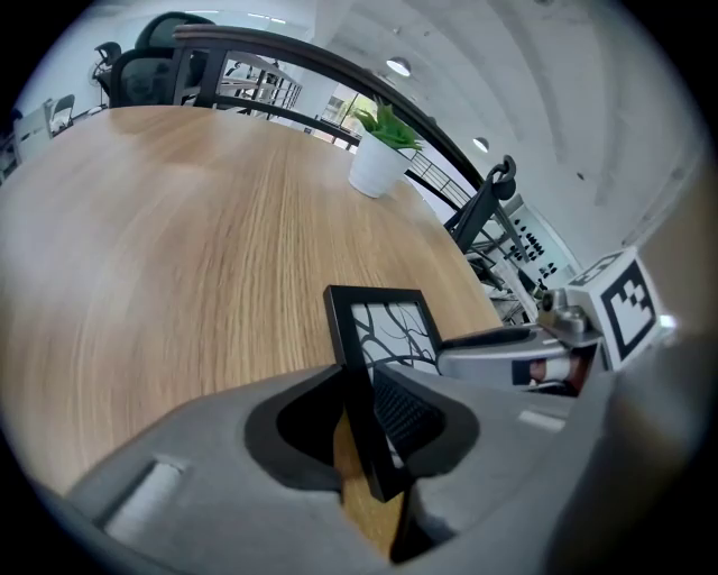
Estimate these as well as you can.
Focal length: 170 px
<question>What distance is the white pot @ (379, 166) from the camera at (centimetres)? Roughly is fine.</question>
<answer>26 cm</answer>
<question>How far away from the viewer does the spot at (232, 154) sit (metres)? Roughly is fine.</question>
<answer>0.18 m</answer>
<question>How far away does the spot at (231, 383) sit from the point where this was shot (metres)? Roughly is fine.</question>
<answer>0.07 m</answer>
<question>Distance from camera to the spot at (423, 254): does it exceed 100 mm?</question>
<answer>yes</answer>
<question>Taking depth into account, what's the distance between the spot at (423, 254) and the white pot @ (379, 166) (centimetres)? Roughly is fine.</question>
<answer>17 cm</answer>
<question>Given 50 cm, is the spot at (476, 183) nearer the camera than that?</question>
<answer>no</answer>
